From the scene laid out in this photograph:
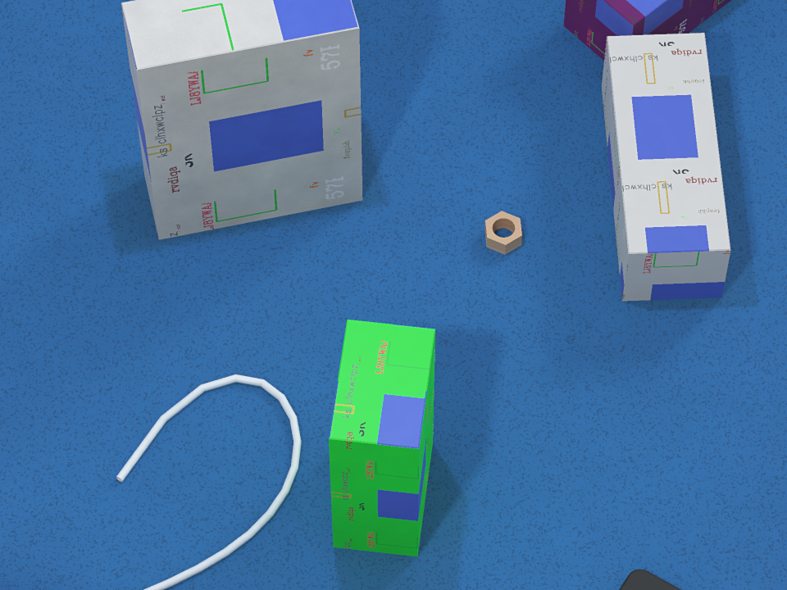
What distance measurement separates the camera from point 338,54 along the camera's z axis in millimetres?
1996

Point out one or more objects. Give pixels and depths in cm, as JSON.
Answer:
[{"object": "box", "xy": [245, 108], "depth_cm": 202.5}]

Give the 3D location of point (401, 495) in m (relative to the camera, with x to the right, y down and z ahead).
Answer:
(0.005, 0.133, 1.933)

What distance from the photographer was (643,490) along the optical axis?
2037 mm

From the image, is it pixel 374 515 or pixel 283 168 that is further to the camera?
pixel 283 168

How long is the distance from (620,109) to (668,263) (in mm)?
127

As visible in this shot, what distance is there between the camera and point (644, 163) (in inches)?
82.61

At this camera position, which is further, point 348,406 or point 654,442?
point 654,442

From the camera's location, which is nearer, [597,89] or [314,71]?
[314,71]

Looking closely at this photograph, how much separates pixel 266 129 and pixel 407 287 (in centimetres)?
16.5

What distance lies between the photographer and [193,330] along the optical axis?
2104 mm

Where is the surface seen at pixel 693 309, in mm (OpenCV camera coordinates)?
(218, 10, 2113)

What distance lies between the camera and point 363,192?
2165 mm

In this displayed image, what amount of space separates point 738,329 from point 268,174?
14.05 inches

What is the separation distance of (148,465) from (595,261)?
0.361 m

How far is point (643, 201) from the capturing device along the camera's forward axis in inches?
81.95

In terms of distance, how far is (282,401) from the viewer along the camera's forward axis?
2.068m

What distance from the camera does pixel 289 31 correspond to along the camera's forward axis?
1973mm
